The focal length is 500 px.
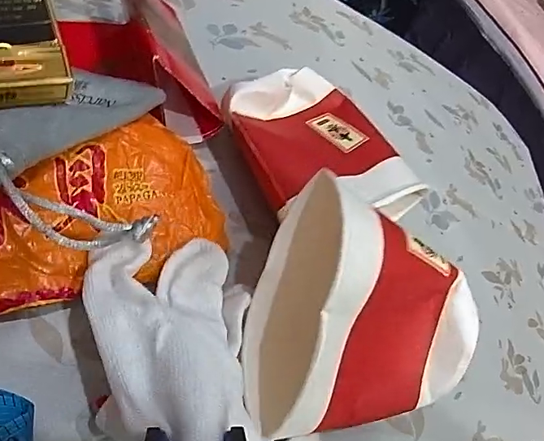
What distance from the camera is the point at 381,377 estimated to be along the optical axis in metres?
0.159

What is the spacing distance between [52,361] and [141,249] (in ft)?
0.158

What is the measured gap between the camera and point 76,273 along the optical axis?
0.153m

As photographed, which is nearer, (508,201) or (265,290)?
(265,290)

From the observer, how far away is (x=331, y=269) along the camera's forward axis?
14.6 centimetres

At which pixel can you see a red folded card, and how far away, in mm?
(163, 44), 198 mm

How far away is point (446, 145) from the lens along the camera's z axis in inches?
13.77

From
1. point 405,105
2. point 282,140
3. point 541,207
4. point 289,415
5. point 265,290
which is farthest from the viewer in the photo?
point 541,207

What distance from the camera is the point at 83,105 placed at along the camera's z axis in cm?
17.6

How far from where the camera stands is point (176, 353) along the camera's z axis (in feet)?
0.437

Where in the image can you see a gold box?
[1, 53]

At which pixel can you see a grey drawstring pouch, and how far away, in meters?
(14, 132), 0.146 meters

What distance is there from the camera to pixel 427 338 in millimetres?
167

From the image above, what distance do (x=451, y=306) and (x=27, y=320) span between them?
149 millimetres

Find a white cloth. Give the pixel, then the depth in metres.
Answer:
(168, 319), 0.141 metres

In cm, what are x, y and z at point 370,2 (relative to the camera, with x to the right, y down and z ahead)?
(16.0, -34.2, 71.8)

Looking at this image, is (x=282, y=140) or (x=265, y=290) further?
(x=282, y=140)

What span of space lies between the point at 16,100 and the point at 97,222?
67 millimetres

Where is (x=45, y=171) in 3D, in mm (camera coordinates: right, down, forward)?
(-73, -18, 153)

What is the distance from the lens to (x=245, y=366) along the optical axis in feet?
0.495

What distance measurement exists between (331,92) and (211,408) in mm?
173
